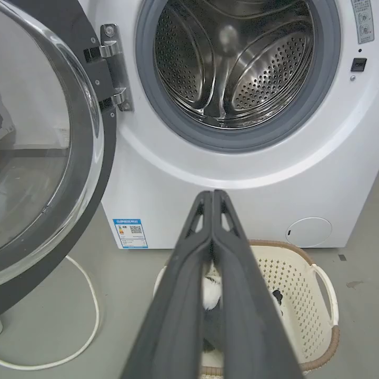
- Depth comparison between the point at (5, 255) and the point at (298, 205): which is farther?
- the point at (298, 205)
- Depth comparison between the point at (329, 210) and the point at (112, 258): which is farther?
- the point at (112, 258)
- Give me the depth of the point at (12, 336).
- about 0.599 m
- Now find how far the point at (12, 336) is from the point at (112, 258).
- about 0.262 m
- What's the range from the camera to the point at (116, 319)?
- about 0.599 m
